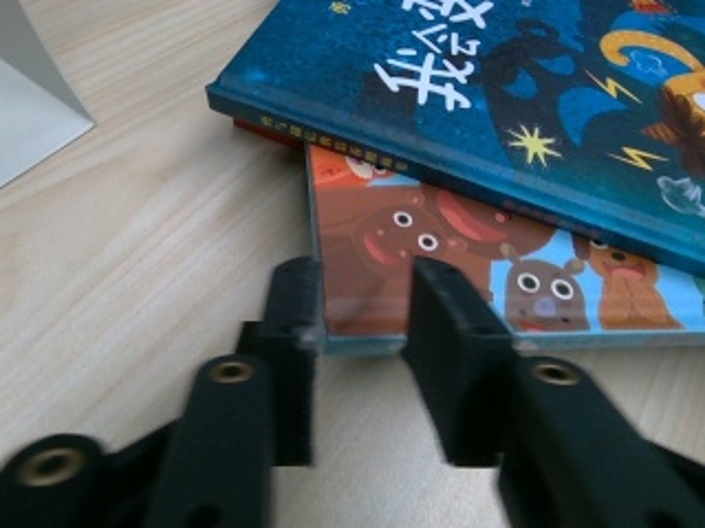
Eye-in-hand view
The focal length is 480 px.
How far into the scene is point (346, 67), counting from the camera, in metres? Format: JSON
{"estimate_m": 0.161}

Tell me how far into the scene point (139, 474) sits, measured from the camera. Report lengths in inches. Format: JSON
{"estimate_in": 2.5}

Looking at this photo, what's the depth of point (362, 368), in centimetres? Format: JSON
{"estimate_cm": 14.8}

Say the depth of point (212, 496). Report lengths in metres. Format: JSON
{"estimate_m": 0.048}

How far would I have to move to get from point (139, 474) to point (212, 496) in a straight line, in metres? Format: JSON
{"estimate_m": 0.022}

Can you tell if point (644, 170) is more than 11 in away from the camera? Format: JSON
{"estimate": false}

